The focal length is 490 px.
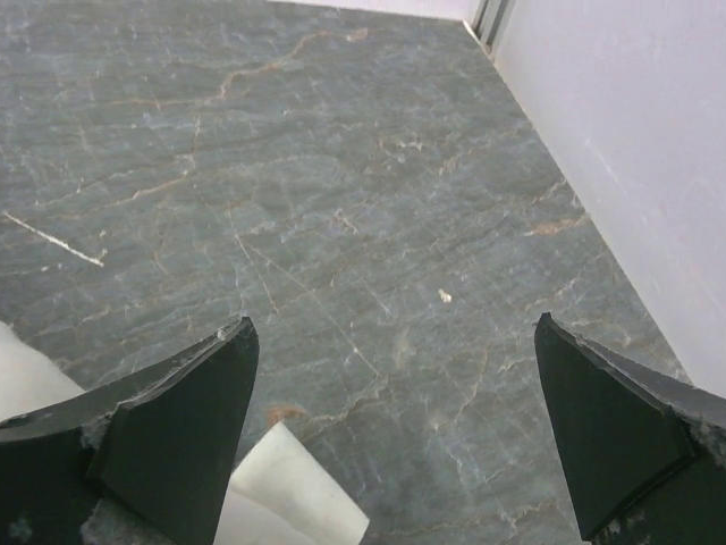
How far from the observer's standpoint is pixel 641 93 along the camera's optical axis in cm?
36.4

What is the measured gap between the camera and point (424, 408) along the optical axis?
0.855 feet

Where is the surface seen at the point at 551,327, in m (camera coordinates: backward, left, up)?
(-0.134, -0.053, -0.015)

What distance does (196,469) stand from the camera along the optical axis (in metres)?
0.11

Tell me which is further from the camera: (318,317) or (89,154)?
(89,154)

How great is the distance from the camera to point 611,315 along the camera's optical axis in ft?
1.05

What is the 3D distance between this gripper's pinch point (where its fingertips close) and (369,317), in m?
0.14

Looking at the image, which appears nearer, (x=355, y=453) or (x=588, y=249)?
(x=355, y=453)

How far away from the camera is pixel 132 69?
39.6cm

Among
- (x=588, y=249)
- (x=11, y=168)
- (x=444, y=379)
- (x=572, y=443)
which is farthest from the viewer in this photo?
(x=588, y=249)

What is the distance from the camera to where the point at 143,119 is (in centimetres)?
36.3

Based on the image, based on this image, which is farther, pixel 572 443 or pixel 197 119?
pixel 197 119

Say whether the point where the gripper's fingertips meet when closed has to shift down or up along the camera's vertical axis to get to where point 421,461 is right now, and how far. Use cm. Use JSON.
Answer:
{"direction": "down", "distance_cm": 7.7}

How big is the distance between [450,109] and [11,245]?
340 millimetres

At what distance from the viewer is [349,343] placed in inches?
10.93

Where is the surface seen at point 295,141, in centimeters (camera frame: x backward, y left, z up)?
(-37.5, 5.0, 9.9)

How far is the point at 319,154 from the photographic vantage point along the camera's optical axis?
37.0 centimetres

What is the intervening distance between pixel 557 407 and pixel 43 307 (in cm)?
25.6

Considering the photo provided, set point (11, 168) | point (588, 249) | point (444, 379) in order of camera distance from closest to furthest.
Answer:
1. point (444, 379)
2. point (11, 168)
3. point (588, 249)

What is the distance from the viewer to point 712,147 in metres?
0.31

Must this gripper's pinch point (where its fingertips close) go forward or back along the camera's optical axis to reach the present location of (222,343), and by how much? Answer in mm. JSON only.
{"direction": "back", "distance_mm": 26}

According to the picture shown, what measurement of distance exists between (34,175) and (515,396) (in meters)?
0.32

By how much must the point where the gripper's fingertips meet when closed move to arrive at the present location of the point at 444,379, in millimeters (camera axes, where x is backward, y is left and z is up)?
(-123, -36, -43)

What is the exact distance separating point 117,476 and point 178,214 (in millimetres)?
257

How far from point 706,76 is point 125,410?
38.6 cm

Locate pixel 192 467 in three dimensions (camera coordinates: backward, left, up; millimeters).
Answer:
(-105, 36, -41)

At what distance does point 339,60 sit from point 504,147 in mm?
172
